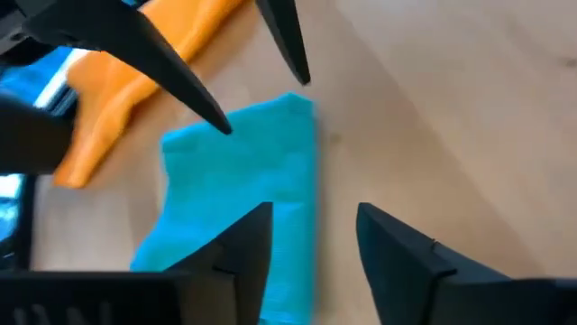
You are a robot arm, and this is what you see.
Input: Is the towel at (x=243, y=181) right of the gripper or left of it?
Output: Left.
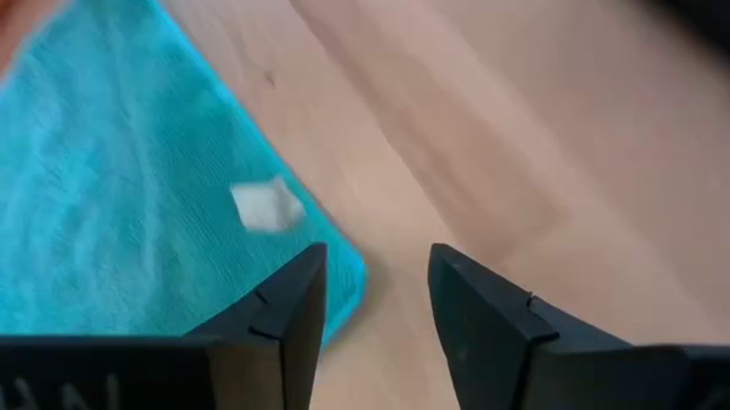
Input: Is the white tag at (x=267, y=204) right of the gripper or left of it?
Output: Left.
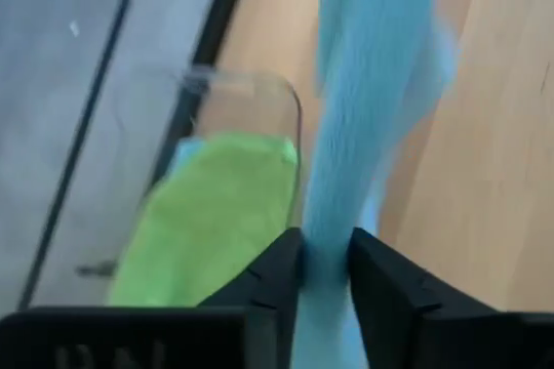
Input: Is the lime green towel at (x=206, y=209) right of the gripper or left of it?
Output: Left.
